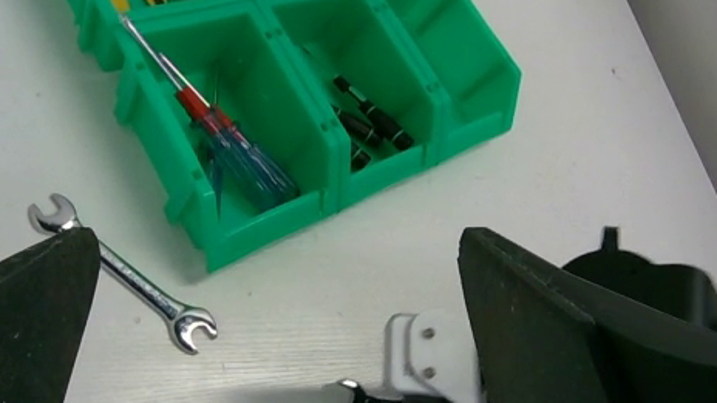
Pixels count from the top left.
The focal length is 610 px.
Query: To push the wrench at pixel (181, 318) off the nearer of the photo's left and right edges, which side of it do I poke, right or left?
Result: right
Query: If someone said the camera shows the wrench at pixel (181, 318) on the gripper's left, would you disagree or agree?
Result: agree
